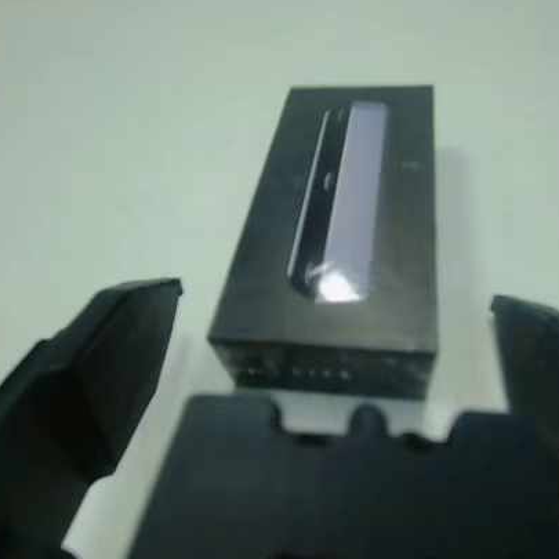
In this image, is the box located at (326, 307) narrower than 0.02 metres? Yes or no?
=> No
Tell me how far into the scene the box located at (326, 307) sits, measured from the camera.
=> 0.095 metres
